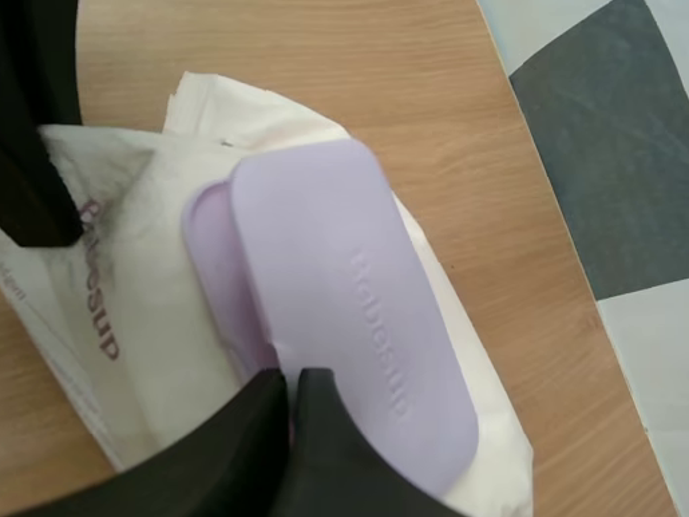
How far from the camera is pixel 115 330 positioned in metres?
0.13

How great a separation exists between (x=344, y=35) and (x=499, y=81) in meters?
0.11

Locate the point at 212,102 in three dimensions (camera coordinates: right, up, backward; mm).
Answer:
(-42, 50, -164)

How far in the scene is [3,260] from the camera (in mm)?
157

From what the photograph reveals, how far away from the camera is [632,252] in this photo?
293 mm

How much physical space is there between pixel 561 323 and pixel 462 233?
0.08m

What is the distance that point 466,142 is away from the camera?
0.30 meters

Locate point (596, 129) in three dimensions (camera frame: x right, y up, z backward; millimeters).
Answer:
(148, 76, -299)

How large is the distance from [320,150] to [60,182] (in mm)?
74

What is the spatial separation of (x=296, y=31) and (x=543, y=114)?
16.3cm

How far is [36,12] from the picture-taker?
127mm

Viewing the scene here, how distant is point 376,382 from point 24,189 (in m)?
0.10

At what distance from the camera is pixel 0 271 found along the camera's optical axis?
0.518ft

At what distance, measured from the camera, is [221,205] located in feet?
0.43

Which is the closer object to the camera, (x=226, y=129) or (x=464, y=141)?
(x=226, y=129)

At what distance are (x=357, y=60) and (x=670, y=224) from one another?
19.2 cm

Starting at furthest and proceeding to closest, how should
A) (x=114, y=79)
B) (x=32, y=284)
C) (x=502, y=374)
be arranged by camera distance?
(x=502, y=374), (x=114, y=79), (x=32, y=284)

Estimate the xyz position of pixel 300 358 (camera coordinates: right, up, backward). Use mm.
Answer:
(-10, -23, -123)

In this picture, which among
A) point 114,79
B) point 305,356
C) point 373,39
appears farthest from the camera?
point 373,39

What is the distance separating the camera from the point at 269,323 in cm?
12.2

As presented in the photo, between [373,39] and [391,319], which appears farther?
[373,39]

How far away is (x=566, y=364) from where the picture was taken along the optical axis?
29.0 centimetres

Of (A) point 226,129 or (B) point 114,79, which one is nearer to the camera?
(A) point 226,129
